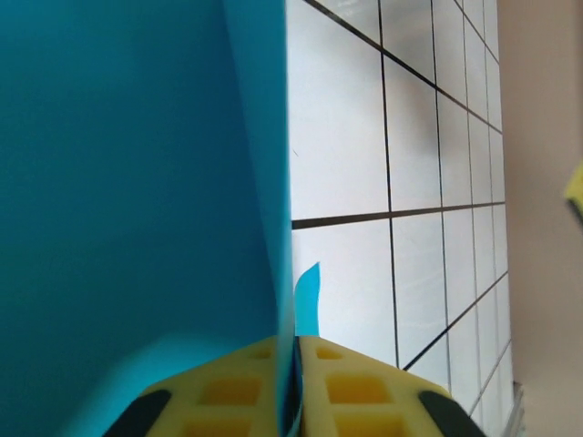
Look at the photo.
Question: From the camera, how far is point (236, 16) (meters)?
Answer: 0.127

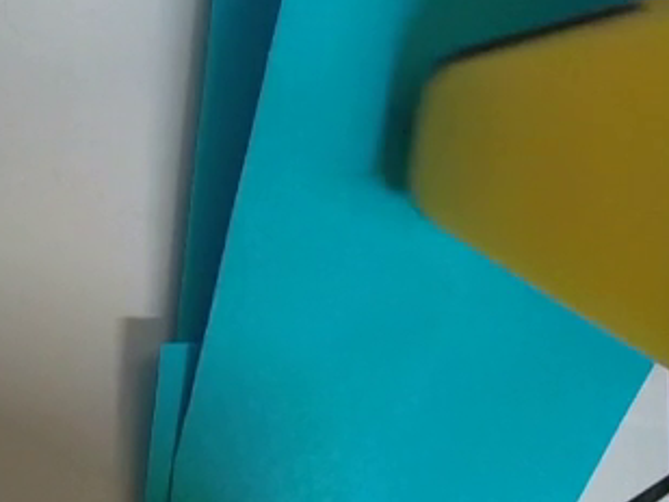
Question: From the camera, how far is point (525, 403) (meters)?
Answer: 0.116

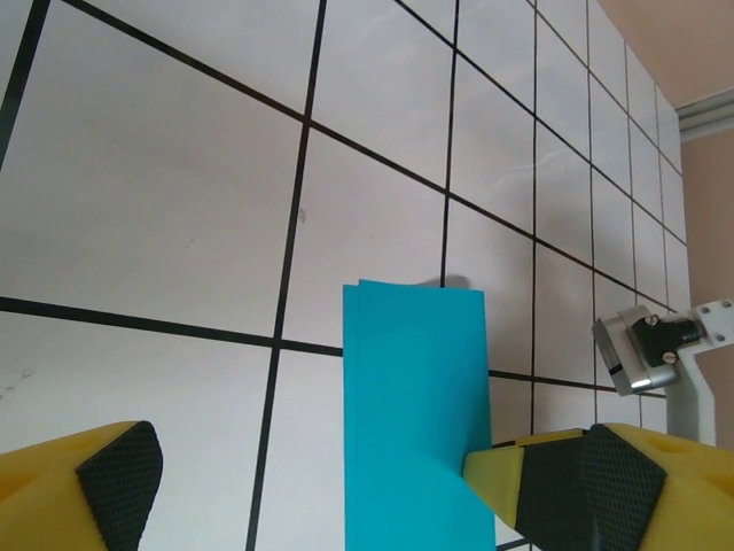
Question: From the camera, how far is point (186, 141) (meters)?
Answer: 0.167

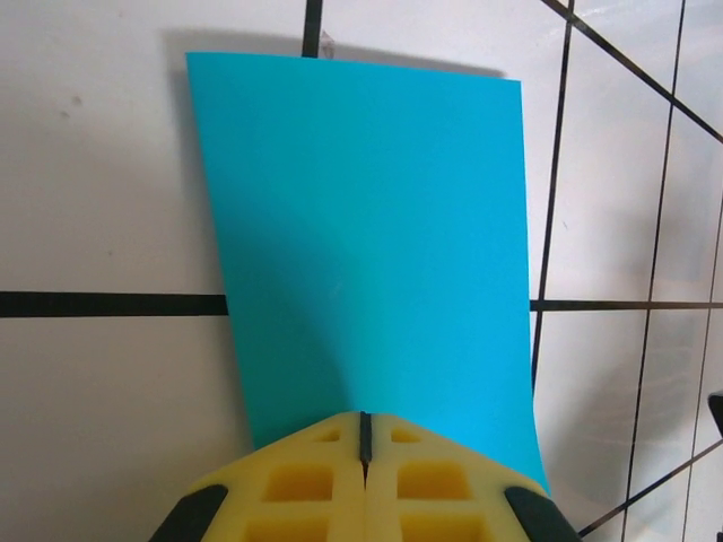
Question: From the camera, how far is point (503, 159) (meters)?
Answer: 0.118

